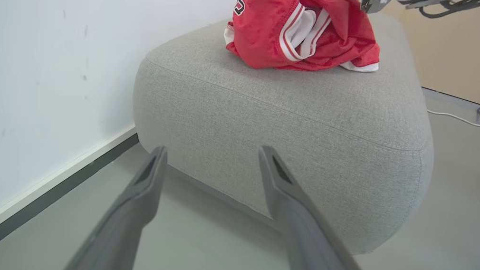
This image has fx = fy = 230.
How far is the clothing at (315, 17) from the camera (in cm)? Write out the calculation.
Real span ≈ 20.1 cm
Edges: (232, 16), (368, 18)
Span in pixels = √((368 − 232)² + (18 − 16)²) = 136 px
Depth = focal length × real span / span in pixels = 230 × 20.1 / 136 = 34.0 cm
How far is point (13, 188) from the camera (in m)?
0.440
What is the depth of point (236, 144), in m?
0.384
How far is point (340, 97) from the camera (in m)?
0.338
